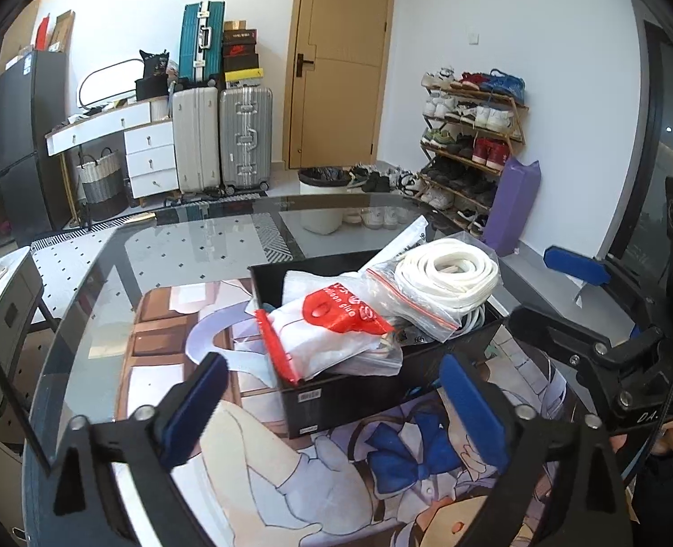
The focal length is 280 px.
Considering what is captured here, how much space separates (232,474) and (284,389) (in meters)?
0.091

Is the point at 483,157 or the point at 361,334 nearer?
the point at 361,334

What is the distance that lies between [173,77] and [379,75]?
5.911 feet

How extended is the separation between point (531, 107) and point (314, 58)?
171.7cm

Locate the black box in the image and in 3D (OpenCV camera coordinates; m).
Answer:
[360,396], at (0.015, 0.079, 0.164)

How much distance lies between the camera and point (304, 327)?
0.142 metres

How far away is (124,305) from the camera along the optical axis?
0.847 ft

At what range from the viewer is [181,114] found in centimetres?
129.3

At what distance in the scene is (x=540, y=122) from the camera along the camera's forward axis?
1.041 m

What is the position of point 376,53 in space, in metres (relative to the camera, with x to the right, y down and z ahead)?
(0.374, -2.037, 1.935)

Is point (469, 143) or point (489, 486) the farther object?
point (469, 143)

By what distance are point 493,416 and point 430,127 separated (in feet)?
6.507

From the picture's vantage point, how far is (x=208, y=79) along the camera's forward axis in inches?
50.43

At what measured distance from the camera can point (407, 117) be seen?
2.079 meters

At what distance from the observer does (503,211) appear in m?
1.241

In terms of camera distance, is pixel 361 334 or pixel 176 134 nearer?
pixel 361 334

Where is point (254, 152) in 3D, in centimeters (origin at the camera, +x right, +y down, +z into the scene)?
(-54.4, -80.5, 164.2)

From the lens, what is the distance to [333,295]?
0.163m
